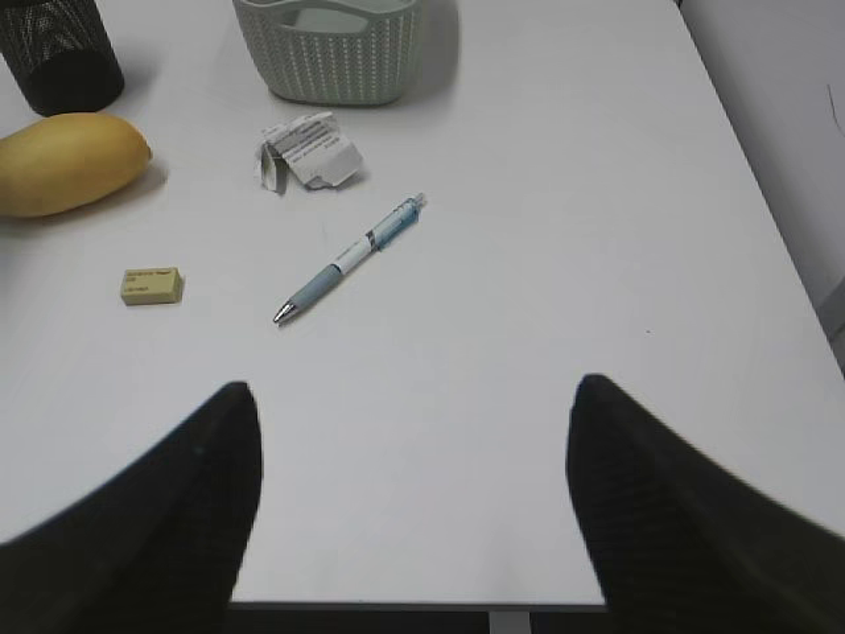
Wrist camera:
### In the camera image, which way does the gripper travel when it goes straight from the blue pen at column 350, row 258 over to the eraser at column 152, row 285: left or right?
Left

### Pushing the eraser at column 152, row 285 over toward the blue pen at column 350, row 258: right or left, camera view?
Right

